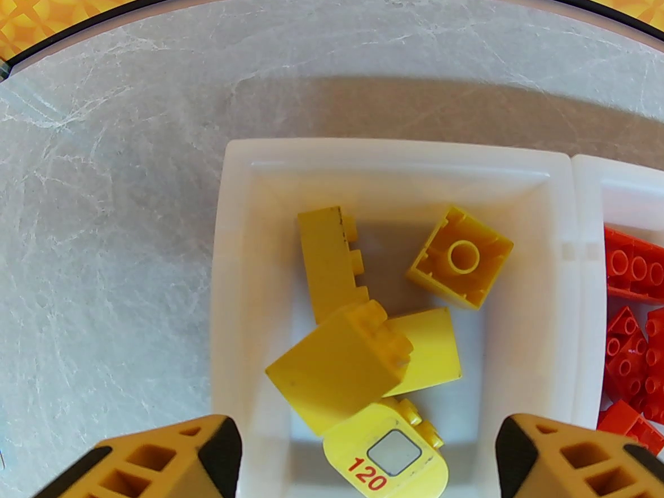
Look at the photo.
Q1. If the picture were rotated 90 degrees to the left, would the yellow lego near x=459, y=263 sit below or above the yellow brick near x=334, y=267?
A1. Above

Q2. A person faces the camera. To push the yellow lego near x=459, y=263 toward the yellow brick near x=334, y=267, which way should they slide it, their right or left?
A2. Right

